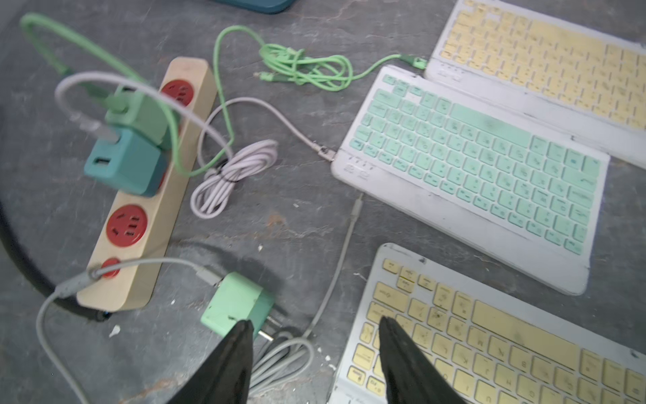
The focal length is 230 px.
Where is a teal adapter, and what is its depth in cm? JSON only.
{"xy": [241, 300], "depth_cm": 18.4}
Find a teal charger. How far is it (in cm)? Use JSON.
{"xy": [129, 164], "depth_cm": 17.7}
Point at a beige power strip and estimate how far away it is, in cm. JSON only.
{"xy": [124, 291], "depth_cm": 19.3}
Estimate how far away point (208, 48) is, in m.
0.300
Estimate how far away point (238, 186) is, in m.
0.244
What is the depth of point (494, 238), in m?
0.209
